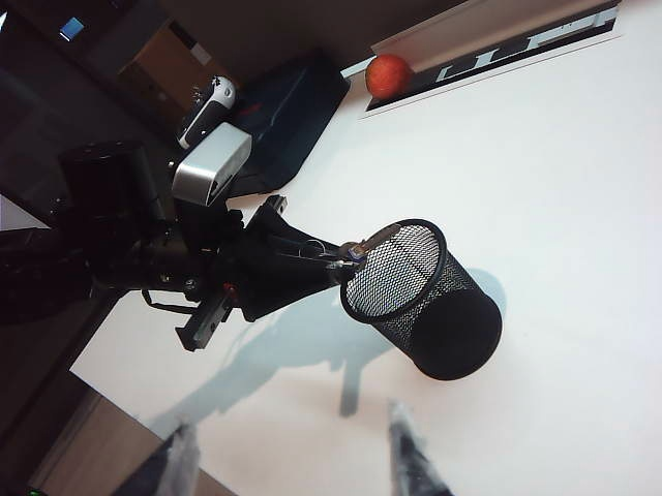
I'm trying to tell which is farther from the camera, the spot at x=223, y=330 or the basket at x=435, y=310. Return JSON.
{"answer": "spot at x=223, y=330"}
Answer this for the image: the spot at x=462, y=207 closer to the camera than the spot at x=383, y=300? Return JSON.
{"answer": false}
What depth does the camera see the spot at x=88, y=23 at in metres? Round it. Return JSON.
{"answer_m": 2.98}
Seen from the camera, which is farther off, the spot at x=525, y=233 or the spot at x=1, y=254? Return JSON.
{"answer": "spot at x=525, y=233"}
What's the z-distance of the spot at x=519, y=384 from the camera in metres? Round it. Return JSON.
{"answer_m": 0.33}
